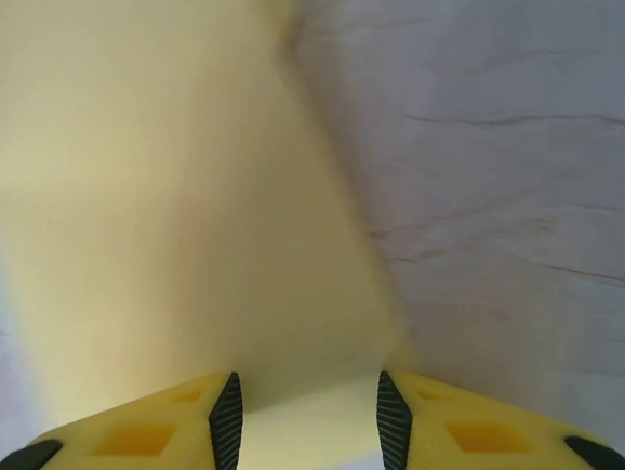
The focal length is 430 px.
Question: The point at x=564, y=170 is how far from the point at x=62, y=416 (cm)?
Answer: 20.0 centimeters

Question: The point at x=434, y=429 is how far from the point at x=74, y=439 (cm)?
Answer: 5.5 centimeters

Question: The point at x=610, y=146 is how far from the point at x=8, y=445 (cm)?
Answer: 28.2 centimeters

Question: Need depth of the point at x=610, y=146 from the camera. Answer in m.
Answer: 0.061 meters

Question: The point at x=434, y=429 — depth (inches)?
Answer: 2.6 inches

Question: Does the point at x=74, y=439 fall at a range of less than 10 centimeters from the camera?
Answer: Yes

